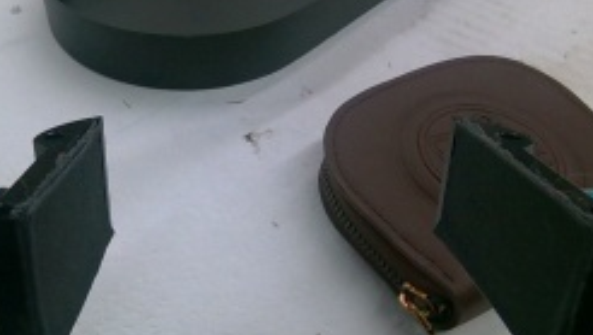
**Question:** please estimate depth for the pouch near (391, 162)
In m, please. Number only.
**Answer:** 0.184

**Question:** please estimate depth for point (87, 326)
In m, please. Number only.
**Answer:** 0.159

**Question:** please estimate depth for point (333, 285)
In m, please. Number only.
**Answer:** 0.180

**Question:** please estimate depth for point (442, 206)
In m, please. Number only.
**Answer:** 0.120

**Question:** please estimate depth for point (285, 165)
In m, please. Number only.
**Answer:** 0.213

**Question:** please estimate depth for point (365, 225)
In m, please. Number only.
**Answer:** 0.174

